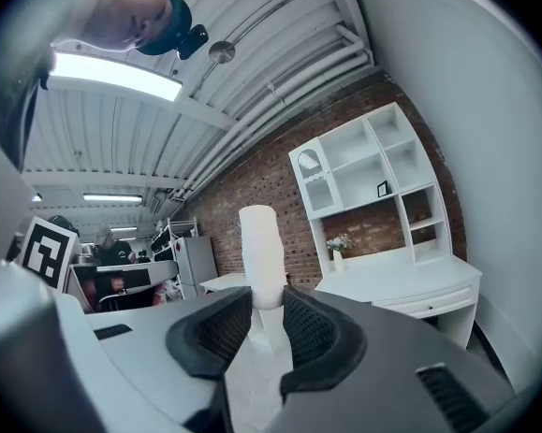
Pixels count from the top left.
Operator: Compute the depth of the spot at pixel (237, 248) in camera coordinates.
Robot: Approx. 2175 mm
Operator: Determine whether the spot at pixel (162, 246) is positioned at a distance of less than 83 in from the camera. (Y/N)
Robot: N
